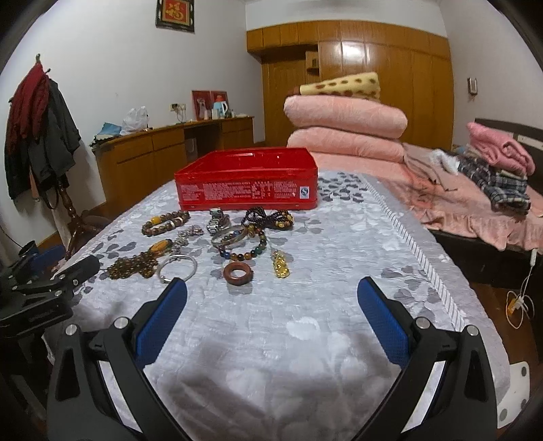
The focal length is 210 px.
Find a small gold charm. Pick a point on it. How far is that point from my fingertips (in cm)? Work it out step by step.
Where the fingertips would meet: at (274, 280), depth ≈ 12.9 cm
Small gold charm: at (281, 270), depth ≈ 20.7 cm
Ahead = object depth - fingertip depth = 20.7 - 12.9 = 7.8 cm
Right of the fingertips ≈ 0.8 cm
Down from the fingertips ≈ 1.1 cm
Straight-line distance = √(ahead² + right² + down²) = √(7.8² + 0.8² + 1.1²) = 7.9 cm
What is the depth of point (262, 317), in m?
0.162
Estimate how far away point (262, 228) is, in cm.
29.2
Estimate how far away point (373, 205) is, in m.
0.345
